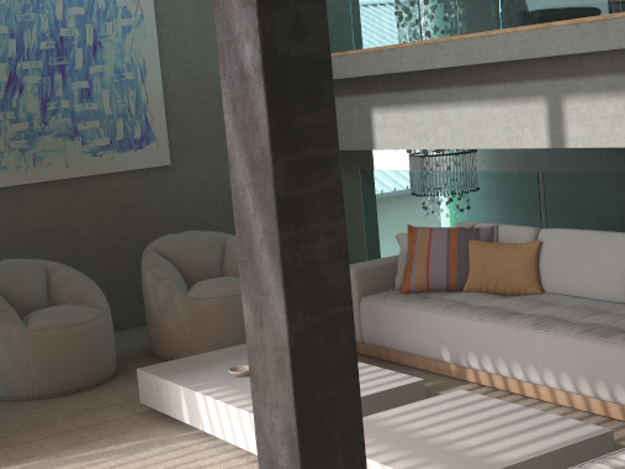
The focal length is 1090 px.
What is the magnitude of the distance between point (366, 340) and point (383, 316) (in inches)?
10.8

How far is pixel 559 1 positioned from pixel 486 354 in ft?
7.32

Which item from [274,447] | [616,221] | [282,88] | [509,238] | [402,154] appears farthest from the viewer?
[402,154]

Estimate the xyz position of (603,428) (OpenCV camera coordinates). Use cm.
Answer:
(117, 79, 453)

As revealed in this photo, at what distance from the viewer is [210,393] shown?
217 inches

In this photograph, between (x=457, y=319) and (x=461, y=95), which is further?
(x=461, y=95)

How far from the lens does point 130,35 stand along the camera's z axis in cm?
828

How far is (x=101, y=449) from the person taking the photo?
218 inches

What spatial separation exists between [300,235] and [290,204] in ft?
0.16

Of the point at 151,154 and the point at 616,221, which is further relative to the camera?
the point at 151,154

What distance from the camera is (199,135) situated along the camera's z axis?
28.6ft

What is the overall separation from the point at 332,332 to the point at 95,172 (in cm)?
679

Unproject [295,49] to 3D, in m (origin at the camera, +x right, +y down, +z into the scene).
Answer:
(-0.03, -0.27, 1.57)

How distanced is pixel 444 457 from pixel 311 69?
301cm

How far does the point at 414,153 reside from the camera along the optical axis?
954cm

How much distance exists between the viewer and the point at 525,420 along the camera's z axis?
471cm

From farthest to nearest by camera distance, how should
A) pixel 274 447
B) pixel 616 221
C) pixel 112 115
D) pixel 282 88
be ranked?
pixel 112 115 → pixel 616 221 → pixel 274 447 → pixel 282 88

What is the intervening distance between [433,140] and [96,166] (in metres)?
2.53

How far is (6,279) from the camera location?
697 centimetres

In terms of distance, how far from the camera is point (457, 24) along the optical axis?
24.3 ft

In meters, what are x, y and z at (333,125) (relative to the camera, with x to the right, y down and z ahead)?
(0.03, -0.16, 1.61)

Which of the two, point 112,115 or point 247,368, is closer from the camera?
point 247,368

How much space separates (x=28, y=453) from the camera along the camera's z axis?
5566mm
